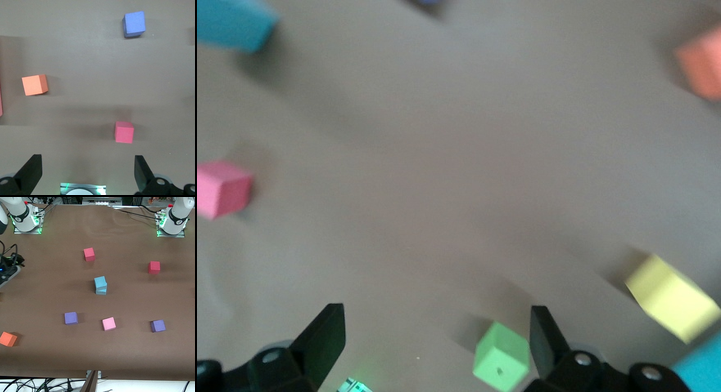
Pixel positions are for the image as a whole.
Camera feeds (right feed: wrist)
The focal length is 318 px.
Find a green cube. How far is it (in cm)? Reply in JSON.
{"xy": [500, 353], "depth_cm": 44.5}
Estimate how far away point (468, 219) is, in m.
0.47
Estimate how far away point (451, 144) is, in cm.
44.1
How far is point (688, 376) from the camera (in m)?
0.44
